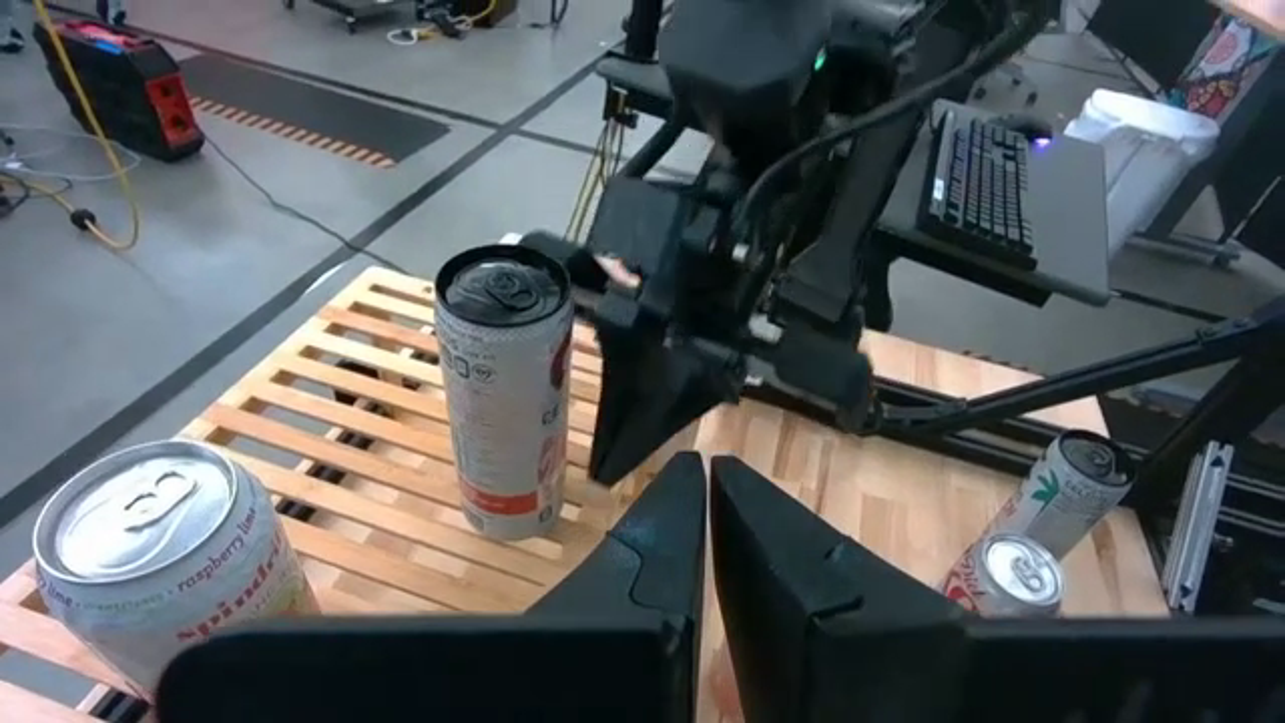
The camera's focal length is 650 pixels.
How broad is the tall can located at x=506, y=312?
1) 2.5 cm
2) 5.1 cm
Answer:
2
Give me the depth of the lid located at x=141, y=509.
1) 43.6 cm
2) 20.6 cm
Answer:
2
